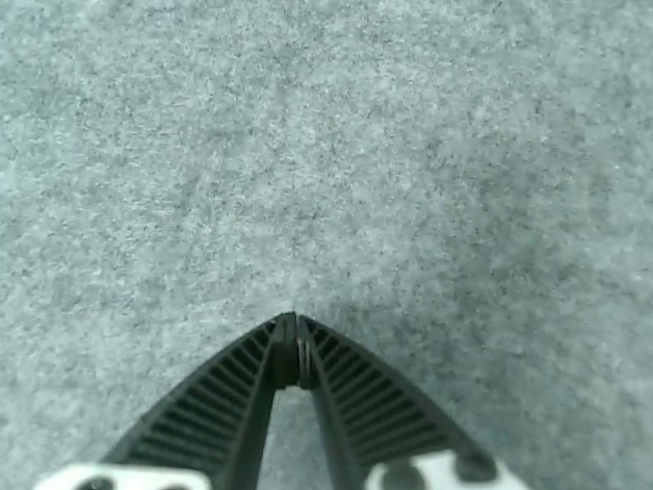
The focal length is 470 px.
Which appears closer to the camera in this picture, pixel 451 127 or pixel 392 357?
pixel 392 357

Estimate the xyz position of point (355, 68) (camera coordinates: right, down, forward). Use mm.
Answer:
(11, -68, 181)

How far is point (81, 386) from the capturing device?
0.479 feet

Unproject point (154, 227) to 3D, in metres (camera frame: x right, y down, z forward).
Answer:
(-0.059, -0.006, 0.161)

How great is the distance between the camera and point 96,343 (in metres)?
0.150

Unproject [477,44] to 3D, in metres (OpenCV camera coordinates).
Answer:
(0.059, -0.079, 0.186)

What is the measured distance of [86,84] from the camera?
177 millimetres

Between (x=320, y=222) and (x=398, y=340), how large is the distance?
0.048m

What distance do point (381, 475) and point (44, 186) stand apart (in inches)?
5.98

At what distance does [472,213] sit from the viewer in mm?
166

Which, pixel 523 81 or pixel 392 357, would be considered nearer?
pixel 392 357

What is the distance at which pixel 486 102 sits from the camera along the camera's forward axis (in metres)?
0.178

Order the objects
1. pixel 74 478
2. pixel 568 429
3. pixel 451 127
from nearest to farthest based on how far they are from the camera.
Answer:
pixel 74 478 → pixel 568 429 → pixel 451 127

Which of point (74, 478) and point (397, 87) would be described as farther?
point (397, 87)

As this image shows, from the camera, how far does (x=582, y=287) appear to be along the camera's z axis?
159 millimetres

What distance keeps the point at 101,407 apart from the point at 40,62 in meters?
0.131

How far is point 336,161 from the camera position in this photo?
0.170 metres

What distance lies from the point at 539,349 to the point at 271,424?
8.9 centimetres

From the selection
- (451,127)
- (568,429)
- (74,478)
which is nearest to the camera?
(74,478)

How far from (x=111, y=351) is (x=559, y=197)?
0.161 meters

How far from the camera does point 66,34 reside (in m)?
0.183

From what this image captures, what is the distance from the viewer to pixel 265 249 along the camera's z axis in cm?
16.0
